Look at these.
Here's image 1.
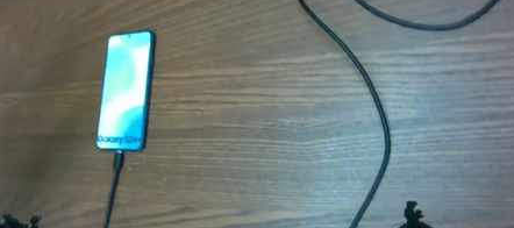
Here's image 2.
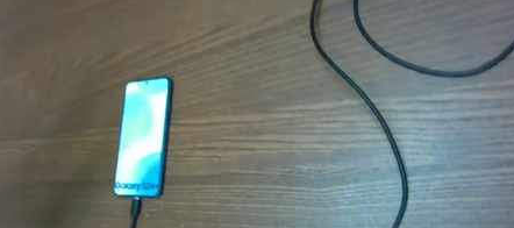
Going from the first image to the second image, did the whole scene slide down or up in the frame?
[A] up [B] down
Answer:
B
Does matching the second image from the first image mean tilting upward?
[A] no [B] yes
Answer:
B
